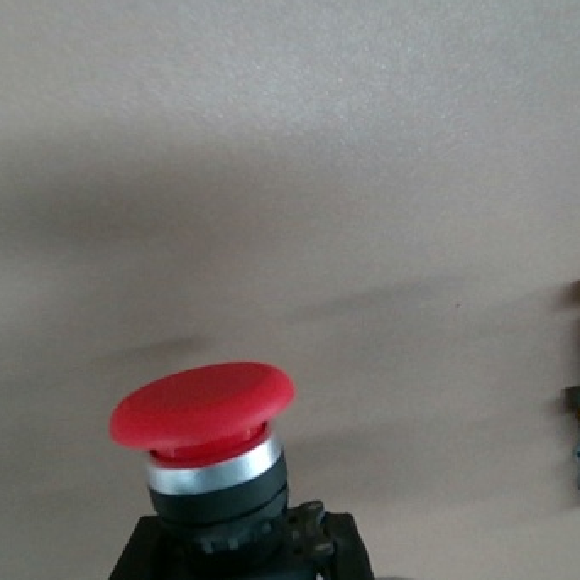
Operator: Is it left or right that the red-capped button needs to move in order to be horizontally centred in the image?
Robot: Right
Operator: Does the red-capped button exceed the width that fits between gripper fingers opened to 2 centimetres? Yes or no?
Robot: Yes
